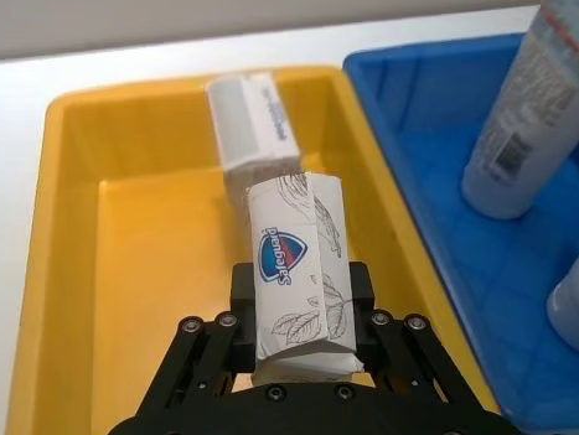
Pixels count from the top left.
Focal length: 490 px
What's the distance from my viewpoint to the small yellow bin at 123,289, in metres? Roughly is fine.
0.30m.
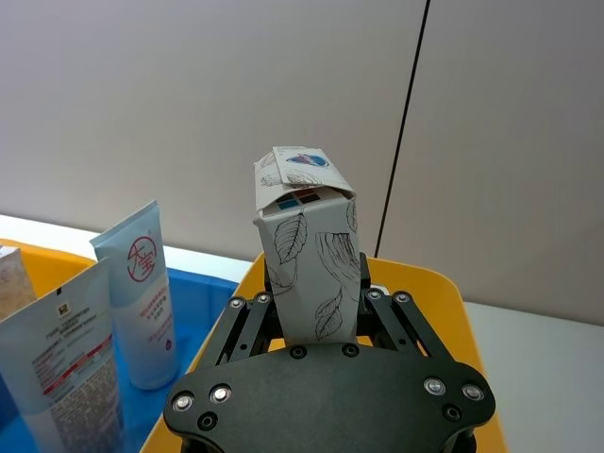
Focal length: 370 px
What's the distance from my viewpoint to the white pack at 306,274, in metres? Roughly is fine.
0.12m.
